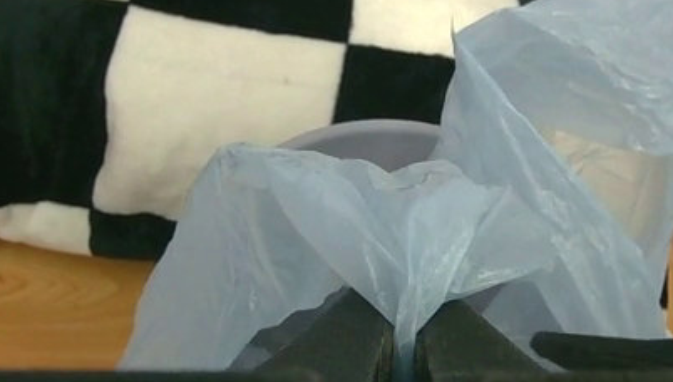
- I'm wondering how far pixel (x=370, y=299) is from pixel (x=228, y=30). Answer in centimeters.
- They're about 41.5 cm apart.
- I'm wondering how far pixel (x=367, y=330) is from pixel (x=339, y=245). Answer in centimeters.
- They're about 2.6 cm apart.
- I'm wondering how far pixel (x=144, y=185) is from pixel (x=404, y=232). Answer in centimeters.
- They're about 40.4 cm apart.
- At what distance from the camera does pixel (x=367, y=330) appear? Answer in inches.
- Estimated at 3.8 in.
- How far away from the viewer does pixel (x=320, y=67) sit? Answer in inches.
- The depth is 19.8 in.
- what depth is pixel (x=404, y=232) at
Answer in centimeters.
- It's 11.6 cm away.
